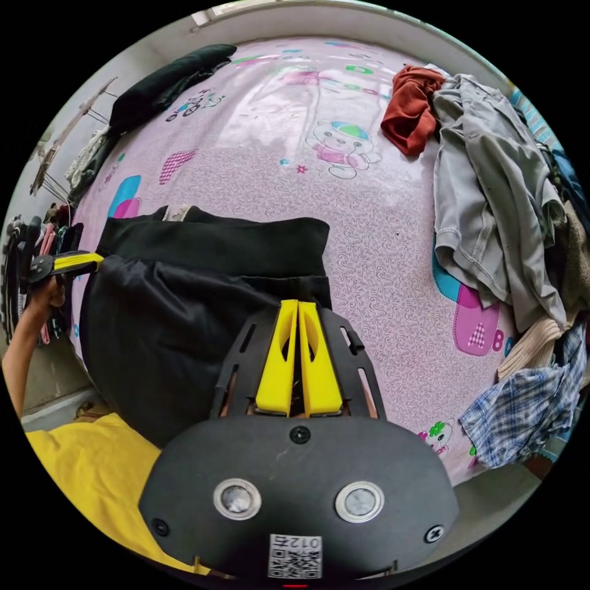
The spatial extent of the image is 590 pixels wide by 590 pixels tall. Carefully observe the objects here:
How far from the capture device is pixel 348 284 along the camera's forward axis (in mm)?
177

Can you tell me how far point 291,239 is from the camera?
0.159 meters

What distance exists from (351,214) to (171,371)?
0.260 meters

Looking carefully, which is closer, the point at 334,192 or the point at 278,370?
the point at 278,370

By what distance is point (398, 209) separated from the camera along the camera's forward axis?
17.1 centimetres

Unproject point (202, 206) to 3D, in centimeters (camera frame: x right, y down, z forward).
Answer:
(-12.5, -12.6, 18.8)

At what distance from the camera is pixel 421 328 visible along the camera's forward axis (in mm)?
170

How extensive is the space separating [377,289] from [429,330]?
87 millimetres

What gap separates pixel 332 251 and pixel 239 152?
201mm

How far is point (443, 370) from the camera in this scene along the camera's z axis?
16.5 cm

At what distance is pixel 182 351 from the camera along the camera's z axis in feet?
0.475

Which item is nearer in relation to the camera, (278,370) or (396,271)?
(278,370)

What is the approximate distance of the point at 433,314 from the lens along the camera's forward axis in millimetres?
168

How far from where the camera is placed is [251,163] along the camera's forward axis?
0.184 meters

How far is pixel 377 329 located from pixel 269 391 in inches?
5.86

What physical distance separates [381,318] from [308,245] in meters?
0.109

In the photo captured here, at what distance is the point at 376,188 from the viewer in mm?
173

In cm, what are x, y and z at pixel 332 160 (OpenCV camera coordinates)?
(4.7, -18.2, 17.6)

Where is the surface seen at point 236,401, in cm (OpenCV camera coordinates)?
(-2.3, 3.8, 5.7)

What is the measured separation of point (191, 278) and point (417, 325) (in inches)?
9.84

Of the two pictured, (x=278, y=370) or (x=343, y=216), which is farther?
(x=343, y=216)
